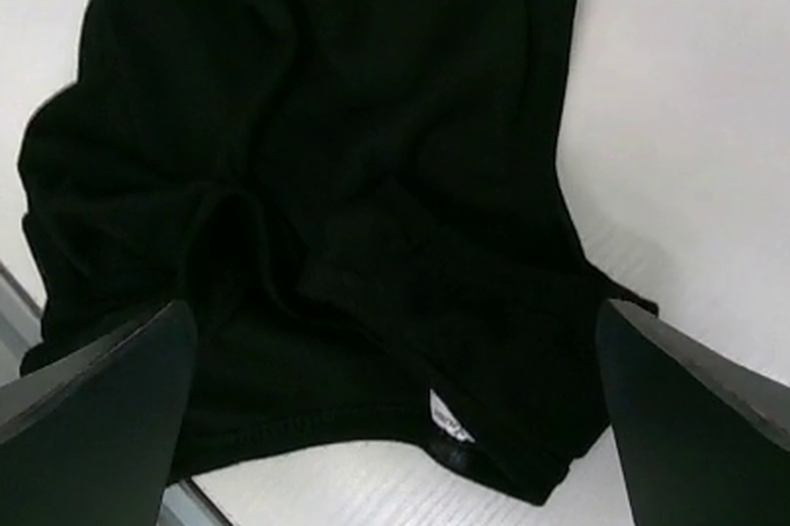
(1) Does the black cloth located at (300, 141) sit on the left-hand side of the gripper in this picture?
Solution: Yes.
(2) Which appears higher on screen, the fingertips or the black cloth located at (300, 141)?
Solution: The black cloth located at (300, 141).
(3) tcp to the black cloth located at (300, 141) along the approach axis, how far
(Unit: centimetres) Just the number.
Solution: 13.0
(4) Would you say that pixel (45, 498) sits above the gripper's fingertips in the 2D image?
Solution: No.
